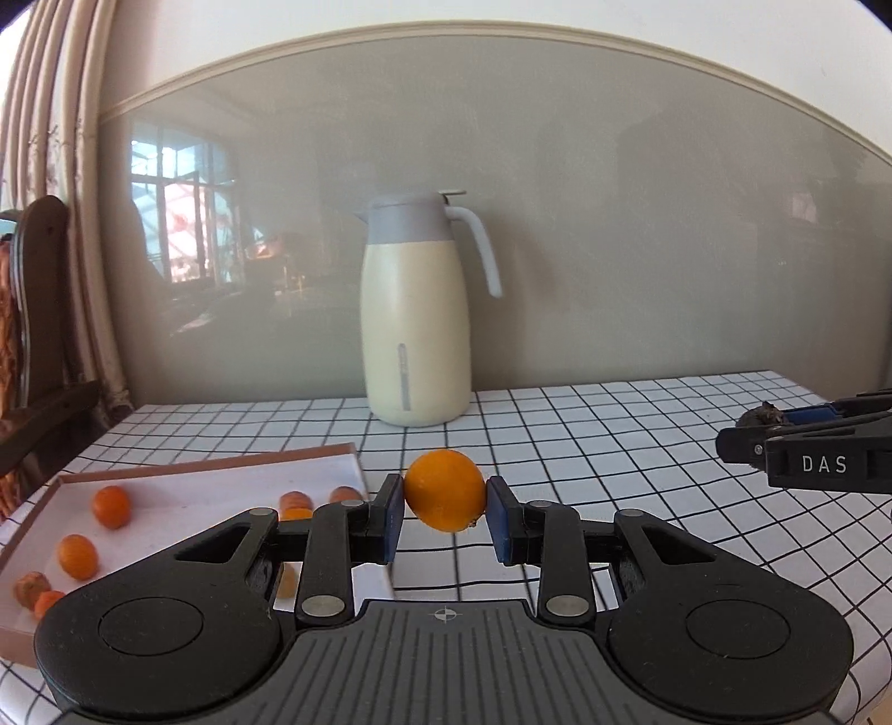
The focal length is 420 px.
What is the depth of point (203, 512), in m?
0.328
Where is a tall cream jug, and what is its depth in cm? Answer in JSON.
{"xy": [413, 298], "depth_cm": 45.5}
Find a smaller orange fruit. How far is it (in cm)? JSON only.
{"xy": [110, 502], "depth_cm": 28.2}
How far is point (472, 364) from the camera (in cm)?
62.7
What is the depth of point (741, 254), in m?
0.576
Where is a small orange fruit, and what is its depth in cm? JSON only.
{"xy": [444, 487], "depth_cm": 14.1}
